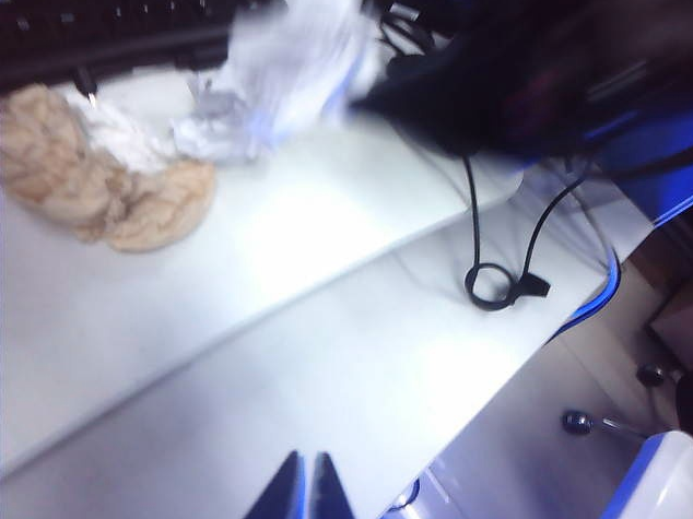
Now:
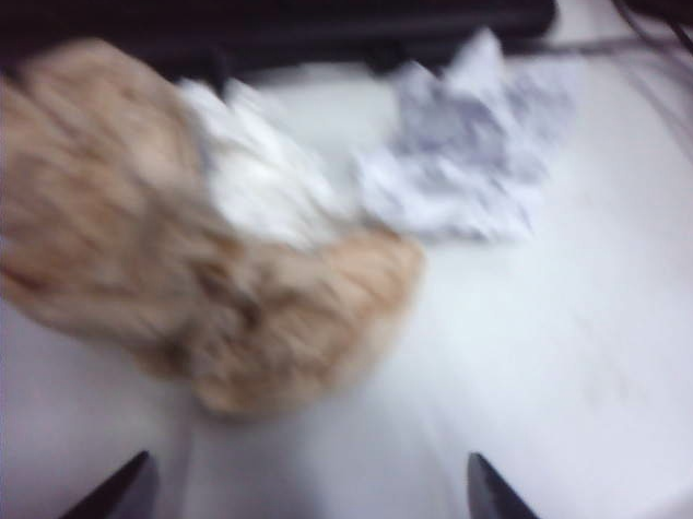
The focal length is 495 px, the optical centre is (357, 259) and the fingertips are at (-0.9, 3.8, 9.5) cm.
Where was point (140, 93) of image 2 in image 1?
[54, 106]
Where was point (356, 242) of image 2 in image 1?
[178, 166]
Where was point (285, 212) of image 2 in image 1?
[136, 155]
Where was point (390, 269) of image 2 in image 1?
[198, 178]
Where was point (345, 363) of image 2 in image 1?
[180, 224]
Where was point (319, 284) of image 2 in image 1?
[162, 189]
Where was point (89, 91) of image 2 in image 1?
[35, 110]
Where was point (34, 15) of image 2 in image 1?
out of view
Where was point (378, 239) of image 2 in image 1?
[190, 165]
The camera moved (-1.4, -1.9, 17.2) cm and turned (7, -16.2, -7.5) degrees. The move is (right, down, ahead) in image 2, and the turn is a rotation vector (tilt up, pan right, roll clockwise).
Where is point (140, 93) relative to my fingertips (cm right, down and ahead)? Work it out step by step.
Same point in image 1: (54, 106)
Lens distortion: small
Without the rotation = (54, 106) rotated by (-7, 16.2, 7.5) degrees = (243, 159)
Parallax in x = 243 - 140 = 103 px
Pixels from centre = 243 - 357 = -114 px
Depth = (focal length * move right - pixels from centre * move ahead) / parallax = (495 * (-1.4) - (-114) * 17.2) / 103 = (-693 - (-1960.8)) / 103 = 1267.8 / 103 = 12.3 cm
Right of the camera = (x - centre x) * depth / focal length = (140 - 357) * 12.3 / 495 = -5.4 cm
Down from the camera = (y - centre y) * depth / focal length = (93 - 259) * 12.3 / 495 = -4.1 cm
Offset = (right, down, depth) - fingertips = (-5.4, -4.1, 12.3) - (-0.9, 3.8, 9.5) = (-4.5, -7.9, 2.8) cm
Is that point where the fingertips would close? no
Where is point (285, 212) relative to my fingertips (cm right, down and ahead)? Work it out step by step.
Same point in image 1: (136, 155)
Lens distortion: small, but the shift is too small to rely on once the turn is undone
Depth by eye ~ 15.2 cm
Right of the camera = (x - centre x) * depth / focal length = (285 - 357) * 15.2 / 495 = -2.2 cm
Down from the camera = (y - centre y) * depth / focal length = (212 - 259) * 15.2 / 495 = -1.4 cm
Offset = (right, down, depth) - fingertips = (-2.2, -1.4, 15.2) - (-0.9, 3.8, 9.5) = (-1.3, -5.2, 5.7) cm
Is that point where the fingertips would close? no
